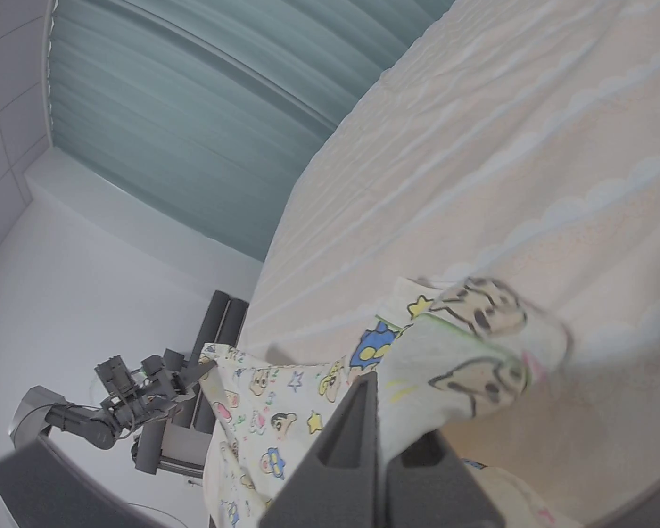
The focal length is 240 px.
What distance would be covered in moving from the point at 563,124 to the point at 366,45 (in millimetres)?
1242

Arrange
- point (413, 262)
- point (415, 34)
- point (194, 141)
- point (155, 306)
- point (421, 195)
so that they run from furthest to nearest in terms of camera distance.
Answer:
point (155, 306) → point (194, 141) → point (415, 34) → point (421, 195) → point (413, 262)

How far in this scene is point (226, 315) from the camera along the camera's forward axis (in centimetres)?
220.3

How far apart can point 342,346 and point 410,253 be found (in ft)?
0.404

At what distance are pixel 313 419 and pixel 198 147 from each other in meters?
1.906

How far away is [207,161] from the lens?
1.662m

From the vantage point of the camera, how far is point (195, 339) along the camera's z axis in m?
2.062

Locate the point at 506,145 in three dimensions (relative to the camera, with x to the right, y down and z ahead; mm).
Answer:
(143, -98, 155)

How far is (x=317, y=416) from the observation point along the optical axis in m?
0.208

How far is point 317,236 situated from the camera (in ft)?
1.690

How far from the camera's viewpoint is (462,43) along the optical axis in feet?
1.004

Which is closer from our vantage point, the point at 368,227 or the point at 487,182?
the point at 487,182

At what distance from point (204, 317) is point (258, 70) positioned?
196.0cm

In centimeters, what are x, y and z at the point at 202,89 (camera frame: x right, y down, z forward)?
(-81.1, -102.0, 120.5)

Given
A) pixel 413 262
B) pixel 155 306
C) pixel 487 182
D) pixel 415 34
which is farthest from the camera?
pixel 155 306

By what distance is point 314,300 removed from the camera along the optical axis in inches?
15.17

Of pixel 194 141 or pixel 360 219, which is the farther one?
pixel 194 141

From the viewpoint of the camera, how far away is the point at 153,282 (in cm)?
200.7

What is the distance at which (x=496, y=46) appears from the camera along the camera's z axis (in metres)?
0.211

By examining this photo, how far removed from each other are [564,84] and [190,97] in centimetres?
180.3

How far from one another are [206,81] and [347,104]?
33.82 inches

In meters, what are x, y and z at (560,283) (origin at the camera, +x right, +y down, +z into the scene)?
(0.117, 0.012, 0.091)

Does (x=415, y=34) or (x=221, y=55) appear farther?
(x=221, y=55)
